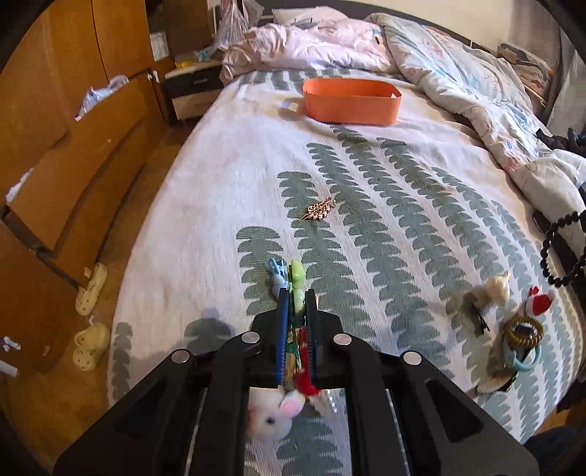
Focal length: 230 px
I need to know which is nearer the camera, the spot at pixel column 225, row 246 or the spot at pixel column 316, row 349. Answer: spot at pixel column 316, row 349
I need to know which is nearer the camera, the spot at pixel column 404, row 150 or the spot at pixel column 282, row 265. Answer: spot at pixel column 282, row 265
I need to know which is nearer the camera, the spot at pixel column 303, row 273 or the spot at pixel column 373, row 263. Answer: spot at pixel column 303, row 273
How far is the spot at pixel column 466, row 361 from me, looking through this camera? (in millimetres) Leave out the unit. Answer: 149
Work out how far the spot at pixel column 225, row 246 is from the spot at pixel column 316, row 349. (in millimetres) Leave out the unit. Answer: 178
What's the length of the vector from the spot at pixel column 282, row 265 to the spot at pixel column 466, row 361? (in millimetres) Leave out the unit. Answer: 216
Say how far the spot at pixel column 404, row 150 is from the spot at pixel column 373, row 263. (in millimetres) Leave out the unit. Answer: 232
